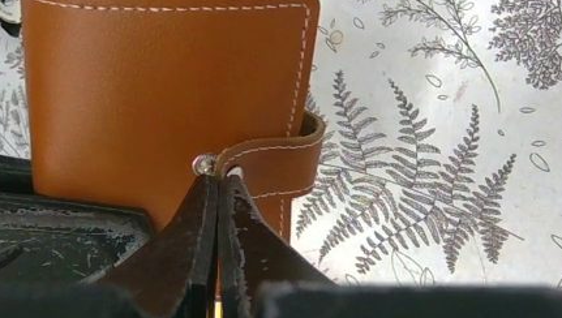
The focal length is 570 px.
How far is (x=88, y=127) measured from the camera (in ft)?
0.465

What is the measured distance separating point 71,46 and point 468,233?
0.206 meters

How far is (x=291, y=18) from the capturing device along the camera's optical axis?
0.447 feet

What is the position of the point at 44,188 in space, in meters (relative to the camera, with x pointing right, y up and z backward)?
(-0.066, -0.008, -0.152)

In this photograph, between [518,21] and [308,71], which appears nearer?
[308,71]

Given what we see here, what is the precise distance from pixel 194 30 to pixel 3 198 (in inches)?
2.69

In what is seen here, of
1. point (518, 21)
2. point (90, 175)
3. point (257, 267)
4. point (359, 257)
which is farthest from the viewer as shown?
point (359, 257)

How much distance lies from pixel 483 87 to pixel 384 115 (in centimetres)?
4.9

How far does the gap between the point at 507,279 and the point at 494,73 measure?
0.303ft

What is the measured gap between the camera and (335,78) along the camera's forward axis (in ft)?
1.010

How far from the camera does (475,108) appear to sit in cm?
27.2

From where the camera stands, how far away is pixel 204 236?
3.92 inches

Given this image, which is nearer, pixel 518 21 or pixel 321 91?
pixel 518 21

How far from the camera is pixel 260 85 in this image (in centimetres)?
14.4

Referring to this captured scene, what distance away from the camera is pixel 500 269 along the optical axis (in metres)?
0.265

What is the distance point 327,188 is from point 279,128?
159mm

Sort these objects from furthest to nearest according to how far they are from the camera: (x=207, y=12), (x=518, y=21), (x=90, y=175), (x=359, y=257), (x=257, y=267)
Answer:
(x=359, y=257), (x=518, y=21), (x=90, y=175), (x=207, y=12), (x=257, y=267)

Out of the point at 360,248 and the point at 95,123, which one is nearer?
the point at 95,123

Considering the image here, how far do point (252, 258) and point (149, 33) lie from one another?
0.216ft

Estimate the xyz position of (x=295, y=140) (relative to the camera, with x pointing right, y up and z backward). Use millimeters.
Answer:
(3, 5, -155)

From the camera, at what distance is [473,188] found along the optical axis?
0.891ft

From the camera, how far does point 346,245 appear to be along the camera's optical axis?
30.1cm

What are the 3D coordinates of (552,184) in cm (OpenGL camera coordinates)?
(11.5, -1.0, -25.6)
